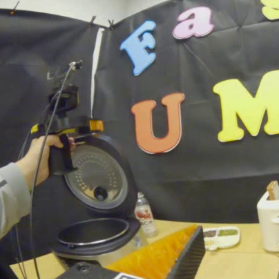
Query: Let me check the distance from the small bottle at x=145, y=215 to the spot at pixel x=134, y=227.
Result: Approx. 0.27 metres.
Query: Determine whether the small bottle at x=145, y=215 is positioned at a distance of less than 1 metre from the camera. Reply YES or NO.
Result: YES.
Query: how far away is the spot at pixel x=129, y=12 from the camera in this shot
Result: Approx. 1.75 metres.
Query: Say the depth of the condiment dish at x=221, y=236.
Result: Approx. 0.62 metres.
